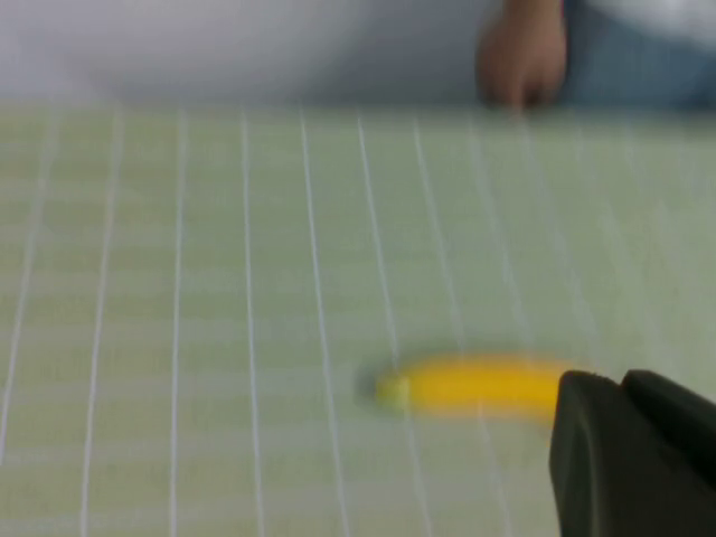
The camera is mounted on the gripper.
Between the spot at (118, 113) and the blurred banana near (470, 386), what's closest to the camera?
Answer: The closer one is the blurred banana near (470, 386).
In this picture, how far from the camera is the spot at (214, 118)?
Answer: Depth: 57.9 cm.
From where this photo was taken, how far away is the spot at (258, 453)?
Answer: Estimated at 42.5 cm.
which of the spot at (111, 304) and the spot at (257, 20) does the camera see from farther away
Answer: The spot at (257, 20) is further.
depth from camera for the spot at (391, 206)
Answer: It's roughly 54.0 cm from the lens.
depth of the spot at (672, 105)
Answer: Close to 70.5 cm.
